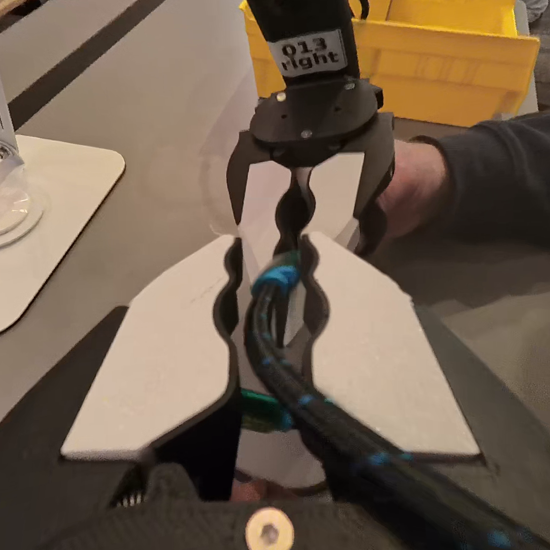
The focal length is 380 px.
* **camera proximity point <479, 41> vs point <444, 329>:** Point <444, 329>
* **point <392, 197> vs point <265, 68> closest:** Point <392, 197>
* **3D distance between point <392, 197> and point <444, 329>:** 19 centimetres
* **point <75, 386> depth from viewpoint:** 7 centimetres
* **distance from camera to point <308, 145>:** 20 centimetres
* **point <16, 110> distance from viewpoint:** 46 centimetres
